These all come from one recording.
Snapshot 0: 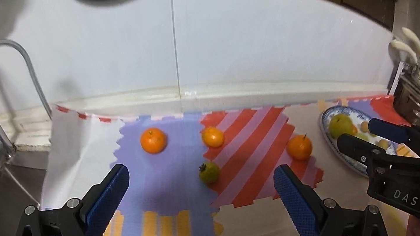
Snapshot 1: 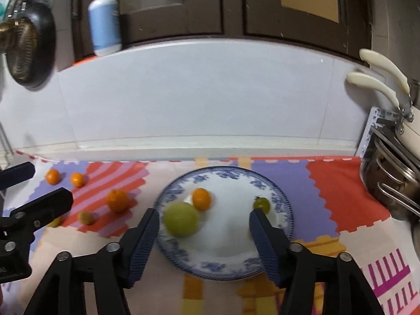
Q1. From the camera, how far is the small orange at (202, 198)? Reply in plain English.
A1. Along the camera's viewing axis, the small orange at (202, 198) is 0.273 meters out.

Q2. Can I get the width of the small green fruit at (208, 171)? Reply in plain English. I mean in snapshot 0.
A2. The real width of the small green fruit at (208, 171) is roughly 0.029 meters.

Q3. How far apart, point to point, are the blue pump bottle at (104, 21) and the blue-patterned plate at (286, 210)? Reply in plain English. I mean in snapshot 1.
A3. The Euclidean distance from the blue pump bottle at (104, 21) to the blue-patterned plate at (286, 210) measures 0.468 meters.

